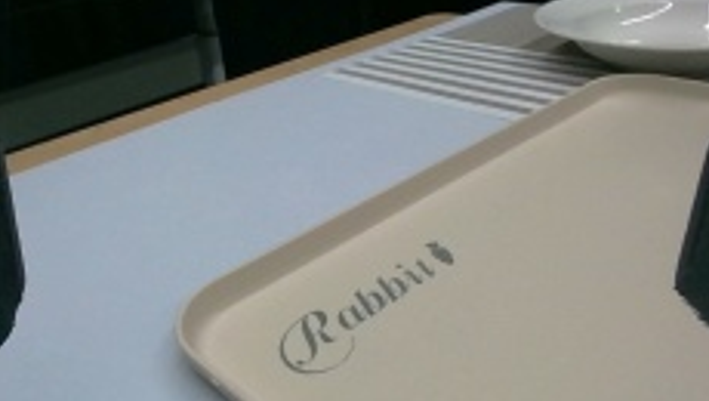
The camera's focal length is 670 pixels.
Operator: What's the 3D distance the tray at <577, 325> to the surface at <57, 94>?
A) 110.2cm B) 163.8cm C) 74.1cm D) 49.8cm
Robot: B) 163.8cm
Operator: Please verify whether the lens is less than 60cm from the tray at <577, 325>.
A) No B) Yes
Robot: B) Yes
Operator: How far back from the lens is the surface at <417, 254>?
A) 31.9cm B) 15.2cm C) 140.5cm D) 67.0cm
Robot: A) 31.9cm
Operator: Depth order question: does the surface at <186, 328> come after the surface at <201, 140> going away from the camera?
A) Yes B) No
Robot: B) No
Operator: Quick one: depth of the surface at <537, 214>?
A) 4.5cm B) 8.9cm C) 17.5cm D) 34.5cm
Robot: D) 34.5cm
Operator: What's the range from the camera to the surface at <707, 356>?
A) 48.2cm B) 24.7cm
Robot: B) 24.7cm
